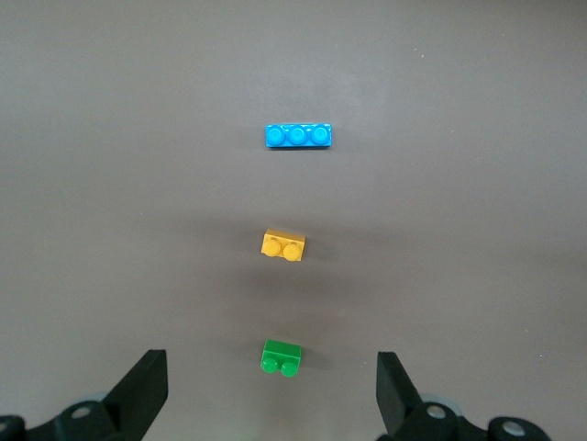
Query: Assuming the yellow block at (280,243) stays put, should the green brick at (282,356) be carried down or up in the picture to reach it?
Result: up
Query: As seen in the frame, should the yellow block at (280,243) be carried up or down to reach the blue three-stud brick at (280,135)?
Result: up
